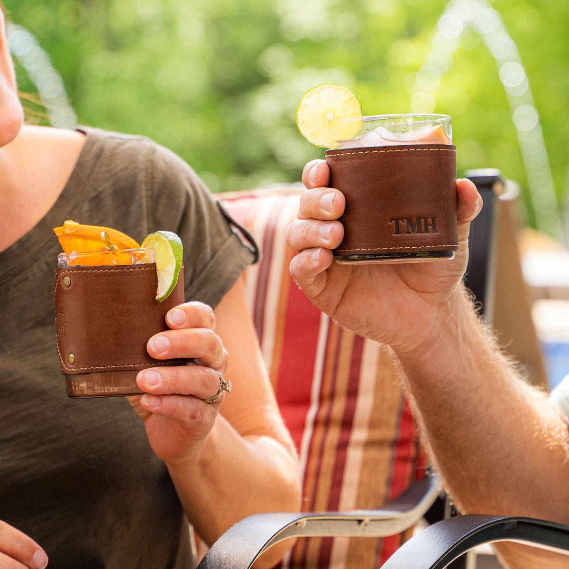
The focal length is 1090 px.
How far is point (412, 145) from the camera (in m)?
0.750
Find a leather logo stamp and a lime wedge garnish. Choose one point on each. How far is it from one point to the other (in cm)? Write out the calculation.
Leather logo stamp: pixel (413, 225), depth: about 75.1 cm
Lime wedge garnish: pixel (165, 260), depth: about 72.1 cm
Offset in the image plane: about 17.0 cm
Depth offset = 75.1 - 72.1 = 3.0 cm
Total distance = sqrt(offset in the image plane^2 + depth offset^2) = sqrt(17.0^2 + 3.0^2) = 17.3 cm
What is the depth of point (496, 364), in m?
0.936
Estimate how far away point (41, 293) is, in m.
0.876
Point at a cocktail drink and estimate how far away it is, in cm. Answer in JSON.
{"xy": [386, 178], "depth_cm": 75.1}
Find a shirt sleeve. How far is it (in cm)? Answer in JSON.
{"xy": [197, 229], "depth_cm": 94.7}
